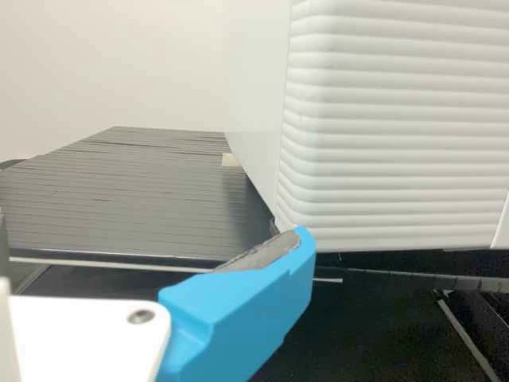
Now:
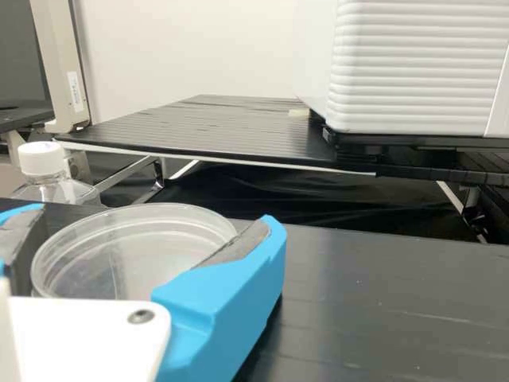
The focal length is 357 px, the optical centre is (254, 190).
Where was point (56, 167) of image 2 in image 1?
out of view
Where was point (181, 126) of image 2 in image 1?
[78, 192]
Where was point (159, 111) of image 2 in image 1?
[53, 162]
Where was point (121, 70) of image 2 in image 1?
[17, 94]
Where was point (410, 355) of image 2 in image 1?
out of view
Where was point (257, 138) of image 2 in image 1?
[181, 214]
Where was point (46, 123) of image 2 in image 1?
out of view
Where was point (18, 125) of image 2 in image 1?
out of view
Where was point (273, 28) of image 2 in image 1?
[199, 52]
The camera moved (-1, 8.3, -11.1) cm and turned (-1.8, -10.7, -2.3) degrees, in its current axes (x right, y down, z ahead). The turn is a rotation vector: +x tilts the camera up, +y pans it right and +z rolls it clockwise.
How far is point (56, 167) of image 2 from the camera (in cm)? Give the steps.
Same point in image 1: out of view, so can't triangulate
Depth: about 39.4 cm
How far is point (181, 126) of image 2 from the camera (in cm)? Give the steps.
Same point in image 1: (78, 192)
Lens distortion: small
Without the rotation = (78, 192) rotated by (1.8, 10.7, 2.3) degrees = (155, 176)
Shift in y = 176 - 126 = 50 px
Pixels from centre = 176 - 190 = -14 px
Depth = (focal length * move down - pixels from centre * move ahead) / shift = (357 * 8.3 - (-14) * (-11.1)) / 50 = (2963.1 - 155.4) / 50 = 2807.7 / 50 = 56.2 cm
